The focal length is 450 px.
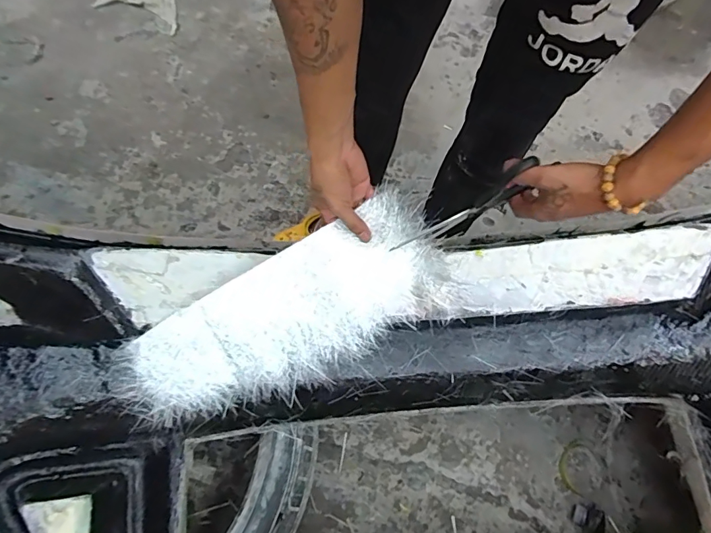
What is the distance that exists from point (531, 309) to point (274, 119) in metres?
0.860

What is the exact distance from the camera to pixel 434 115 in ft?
4.109

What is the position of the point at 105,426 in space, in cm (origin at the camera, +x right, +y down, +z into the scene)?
(-32.5, 20.7, 57.8)

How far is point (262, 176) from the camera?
112.1cm

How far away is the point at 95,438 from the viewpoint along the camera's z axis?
1.860 ft

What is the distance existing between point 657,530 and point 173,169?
4.194 feet

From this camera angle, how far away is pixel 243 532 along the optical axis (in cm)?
58.1

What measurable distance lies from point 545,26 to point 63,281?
0.683m

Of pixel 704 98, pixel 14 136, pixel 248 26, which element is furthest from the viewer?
pixel 248 26

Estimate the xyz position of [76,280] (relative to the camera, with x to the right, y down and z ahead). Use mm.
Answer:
(-391, 20, 624)

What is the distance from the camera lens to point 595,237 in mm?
683

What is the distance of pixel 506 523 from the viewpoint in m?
0.804

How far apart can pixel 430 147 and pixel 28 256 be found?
92.1 cm

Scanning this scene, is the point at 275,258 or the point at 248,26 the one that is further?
the point at 248,26

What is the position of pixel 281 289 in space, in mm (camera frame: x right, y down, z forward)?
(-97, 30, 582)

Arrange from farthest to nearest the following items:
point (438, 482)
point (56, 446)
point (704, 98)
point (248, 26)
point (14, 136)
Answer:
point (248, 26) > point (14, 136) > point (438, 482) > point (56, 446) > point (704, 98)

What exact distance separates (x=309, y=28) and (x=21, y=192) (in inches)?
40.73

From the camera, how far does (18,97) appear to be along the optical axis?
1198 mm

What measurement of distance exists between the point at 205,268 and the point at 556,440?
73.2cm

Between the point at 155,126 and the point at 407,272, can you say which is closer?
the point at 407,272

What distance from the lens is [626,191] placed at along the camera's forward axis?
423mm

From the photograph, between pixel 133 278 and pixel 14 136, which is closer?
pixel 133 278

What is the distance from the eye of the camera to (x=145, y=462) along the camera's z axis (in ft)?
1.720
